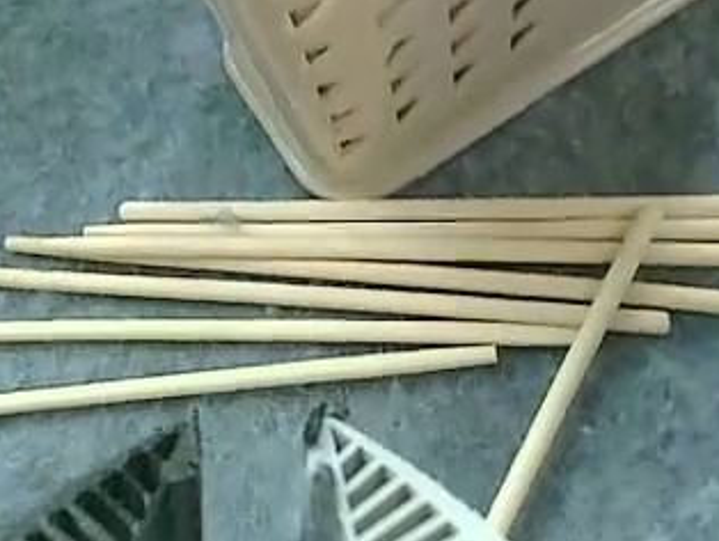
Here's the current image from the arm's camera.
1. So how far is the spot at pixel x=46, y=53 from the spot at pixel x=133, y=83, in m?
about 0.032m
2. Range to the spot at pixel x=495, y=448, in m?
about 0.255m
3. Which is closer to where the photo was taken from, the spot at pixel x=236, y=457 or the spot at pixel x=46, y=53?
the spot at pixel x=236, y=457
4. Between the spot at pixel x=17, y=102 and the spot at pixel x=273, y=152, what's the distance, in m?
about 0.084m
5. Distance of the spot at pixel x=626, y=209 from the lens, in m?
about 0.264m
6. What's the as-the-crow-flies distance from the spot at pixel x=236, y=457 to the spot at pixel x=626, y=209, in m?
about 0.115m
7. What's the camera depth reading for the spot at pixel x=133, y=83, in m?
about 0.303m
